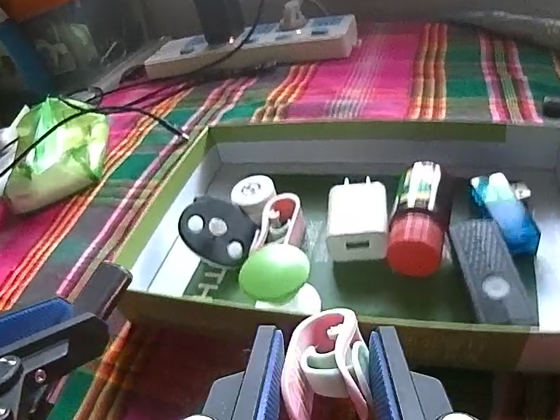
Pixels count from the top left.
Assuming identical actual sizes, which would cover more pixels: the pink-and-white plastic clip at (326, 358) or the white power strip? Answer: the pink-and-white plastic clip
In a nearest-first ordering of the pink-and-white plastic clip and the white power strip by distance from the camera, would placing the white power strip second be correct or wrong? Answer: correct
